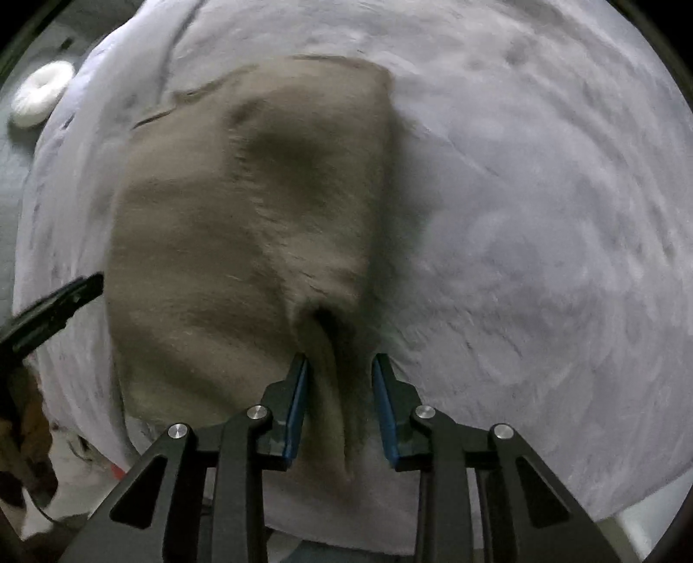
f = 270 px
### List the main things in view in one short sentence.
A folded brown cloth item, a pale grey fabric surface, black gripper fingers and a white round object are in view.

### Checking: how far is point [501, 109] from my camera right now? Give it in cm. Tell me briefly.
Looks like 11.6 centimeters.

### What's the depth to point [497, 187]? Give it in cm. Tell me briefly.
Looks like 11.8 centimeters.

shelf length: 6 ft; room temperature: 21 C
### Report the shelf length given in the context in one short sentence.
The shelf length is 6 ft.

### How much distance separates the camera from the brown knitted garment at [243, 225]? Give it in cm. Tell me briefly.
It's about 11.7 centimeters away.

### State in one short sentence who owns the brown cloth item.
I can't tell who owns the brown cloth item from the photo.

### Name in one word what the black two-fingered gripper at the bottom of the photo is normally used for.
Grasping

